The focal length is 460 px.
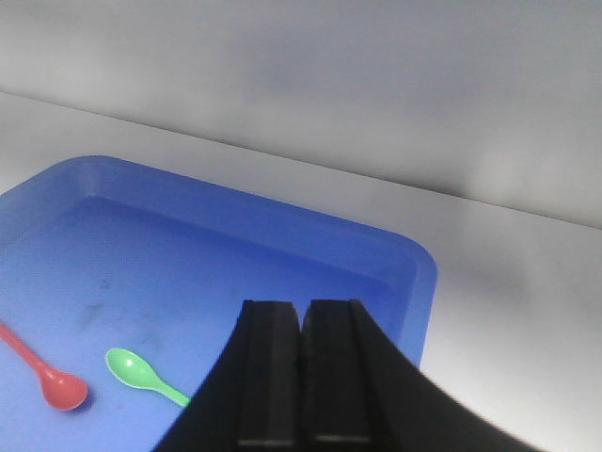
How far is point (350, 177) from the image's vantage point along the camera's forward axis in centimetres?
48.3

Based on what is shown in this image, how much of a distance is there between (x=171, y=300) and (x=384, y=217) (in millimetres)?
204

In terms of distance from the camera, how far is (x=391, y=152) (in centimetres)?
47.1

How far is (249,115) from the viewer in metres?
0.505

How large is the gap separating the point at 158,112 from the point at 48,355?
336mm

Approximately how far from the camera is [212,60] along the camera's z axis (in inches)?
19.21

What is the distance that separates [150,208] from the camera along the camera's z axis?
399mm

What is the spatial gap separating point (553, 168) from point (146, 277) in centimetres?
36.1

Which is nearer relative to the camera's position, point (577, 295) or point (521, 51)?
point (577, 295)

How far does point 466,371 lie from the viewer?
291 mm

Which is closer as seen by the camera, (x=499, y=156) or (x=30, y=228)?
(x=30, y=228)

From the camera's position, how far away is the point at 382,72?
43.5cm

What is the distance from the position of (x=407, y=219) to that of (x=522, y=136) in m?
0.126

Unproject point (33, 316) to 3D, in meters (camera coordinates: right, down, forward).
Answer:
(-0.168, 0.066, 0.297)

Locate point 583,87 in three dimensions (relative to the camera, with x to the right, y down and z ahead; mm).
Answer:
(232, -102, 385)

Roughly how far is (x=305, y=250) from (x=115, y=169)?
0.594 feet

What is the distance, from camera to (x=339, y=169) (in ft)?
1.647

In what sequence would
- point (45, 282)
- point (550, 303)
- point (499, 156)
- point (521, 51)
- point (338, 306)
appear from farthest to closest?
1. point (499, 156)
2. point (521, 51)
3. point (550, 303)
4. point (45, 282)
5. point (338, 306)

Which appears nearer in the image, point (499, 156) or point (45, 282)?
point (45, 282)

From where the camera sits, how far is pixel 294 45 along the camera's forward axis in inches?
17.74

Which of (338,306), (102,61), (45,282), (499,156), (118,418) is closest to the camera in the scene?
(338,306)

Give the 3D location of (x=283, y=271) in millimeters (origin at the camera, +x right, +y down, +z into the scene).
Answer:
(-13, 45, 347)

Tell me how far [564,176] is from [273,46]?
11.72 inches
